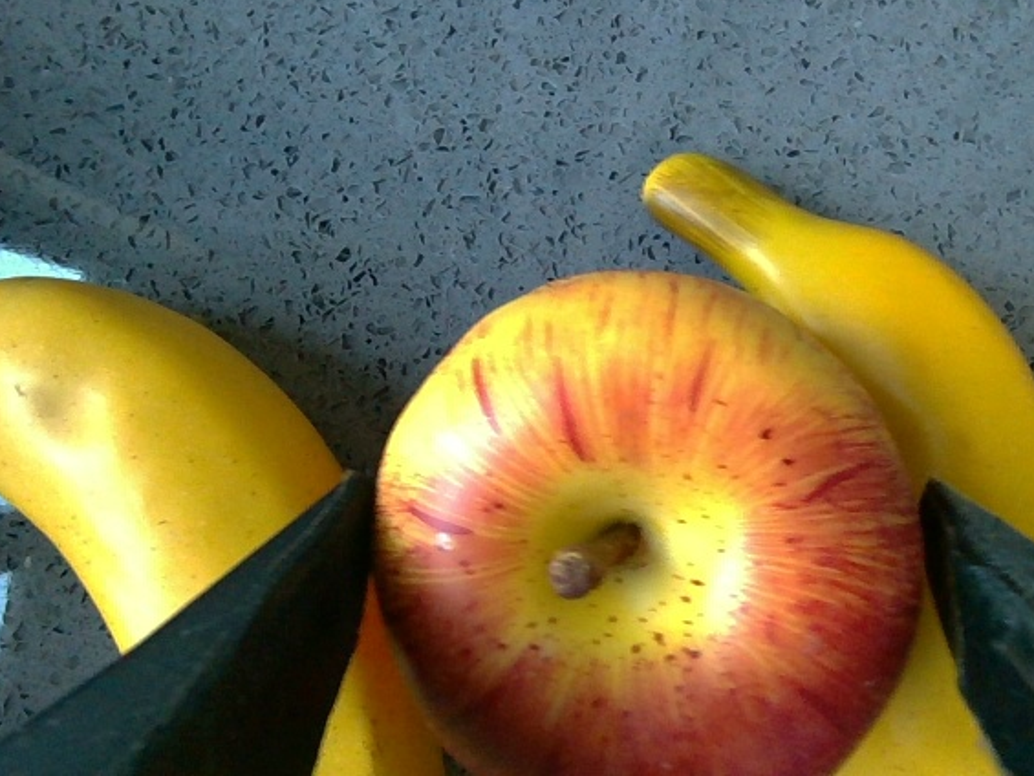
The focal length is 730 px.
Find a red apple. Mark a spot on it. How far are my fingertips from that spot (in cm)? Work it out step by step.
Where the fingertips would meet: pixel (637, 499), depth ≈ 10.2 cm
Red apple: pixel (637, 429), depth ≈ 8.1 cm
Forward = object depth - fingertip depth = 8.1 - 10.2 = -2.1 cm
Right of the fingertips ≈ -0.2 cm
Down from the fingertips ≈ -1.2 cm
Distance = √(forward² + right² + down²) = √((-2.1)² + (-0.2)² + (-1.2)²) = 2.4 cm
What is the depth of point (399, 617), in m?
0.09
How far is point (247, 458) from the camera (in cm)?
10.7
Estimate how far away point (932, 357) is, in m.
0.12
